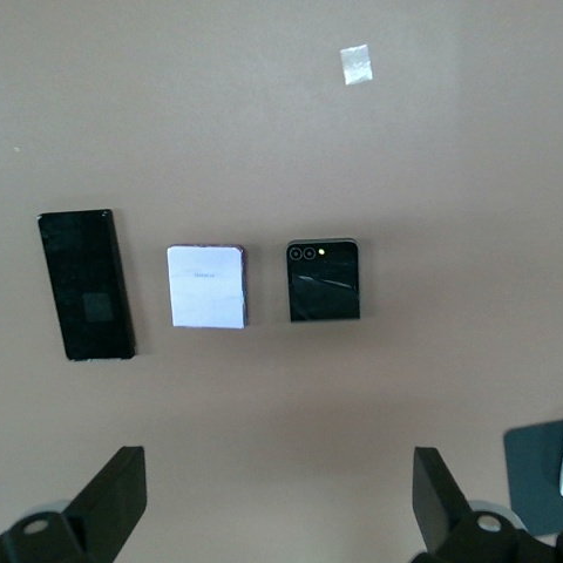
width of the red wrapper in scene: not found
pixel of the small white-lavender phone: [207, 285]
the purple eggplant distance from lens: purple eggplant not visible
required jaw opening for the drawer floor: no drawer floor in view
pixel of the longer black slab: [87, 285]
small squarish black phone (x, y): [325, 283]
